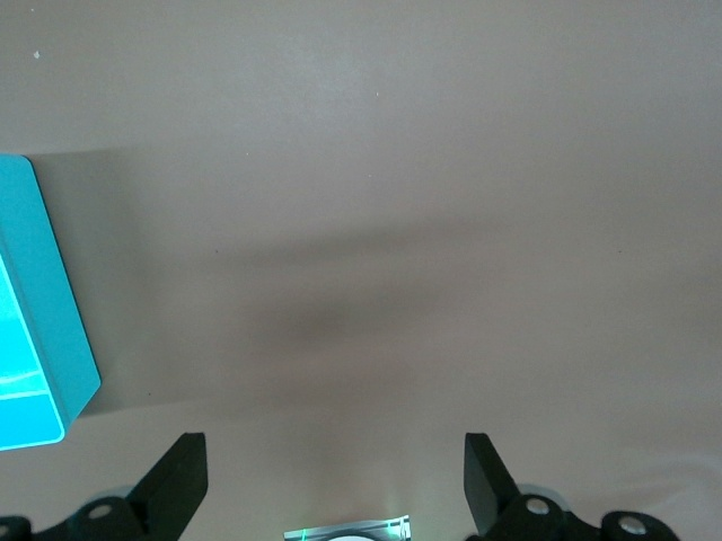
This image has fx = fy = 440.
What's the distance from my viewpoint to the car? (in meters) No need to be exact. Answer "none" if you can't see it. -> none
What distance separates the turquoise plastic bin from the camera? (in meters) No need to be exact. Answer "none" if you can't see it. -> about 0.47 m
